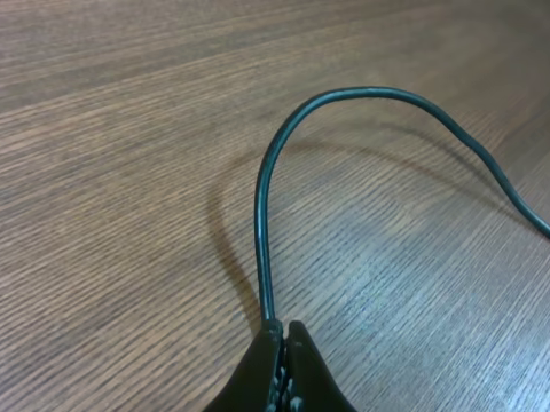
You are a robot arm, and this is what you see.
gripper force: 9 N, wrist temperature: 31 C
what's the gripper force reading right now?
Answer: the gripper force is 9 N.
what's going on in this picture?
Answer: a dark gripper is at the end of a dark teal cable that curves across a brown wood-grain surface.
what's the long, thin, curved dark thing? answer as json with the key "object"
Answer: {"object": "cable"}
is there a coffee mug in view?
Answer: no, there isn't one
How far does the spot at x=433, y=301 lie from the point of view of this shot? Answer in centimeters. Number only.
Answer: 18.2
